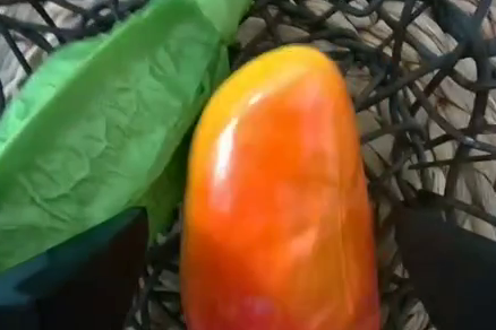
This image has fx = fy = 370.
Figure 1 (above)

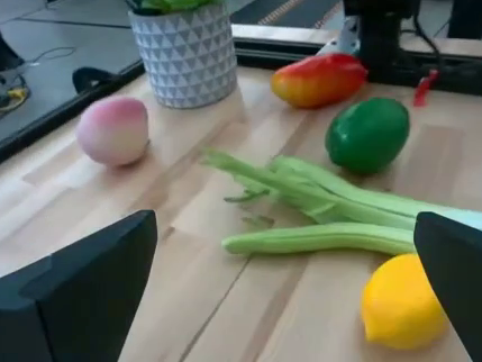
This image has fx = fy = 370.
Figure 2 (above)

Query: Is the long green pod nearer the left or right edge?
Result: Right
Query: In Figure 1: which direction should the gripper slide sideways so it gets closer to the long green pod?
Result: Left
